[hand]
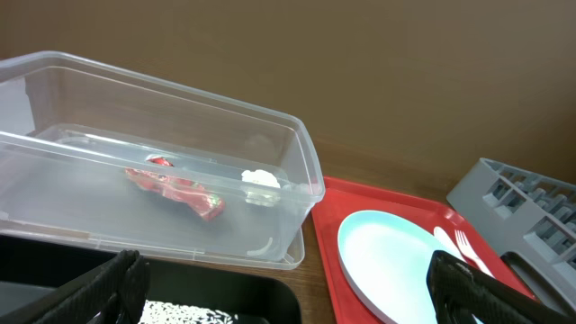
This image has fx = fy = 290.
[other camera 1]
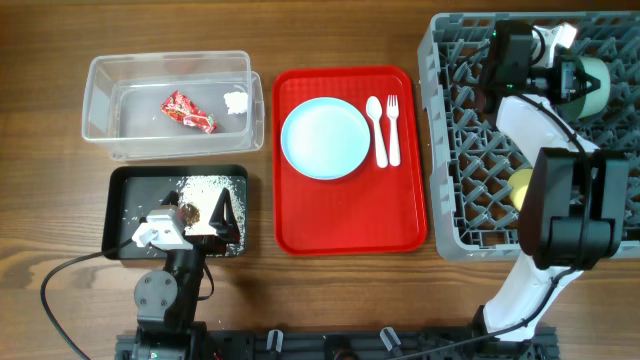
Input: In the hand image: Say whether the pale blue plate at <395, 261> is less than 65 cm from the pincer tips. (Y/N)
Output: Y
